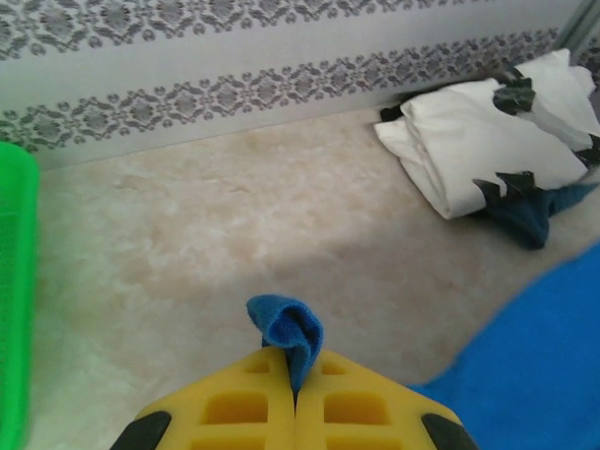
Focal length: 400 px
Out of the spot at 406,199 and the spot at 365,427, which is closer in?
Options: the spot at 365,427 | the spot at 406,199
the spot at 365,427
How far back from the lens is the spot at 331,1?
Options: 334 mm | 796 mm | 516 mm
516 mm
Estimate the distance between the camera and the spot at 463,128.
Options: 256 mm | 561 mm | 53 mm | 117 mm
561 mm
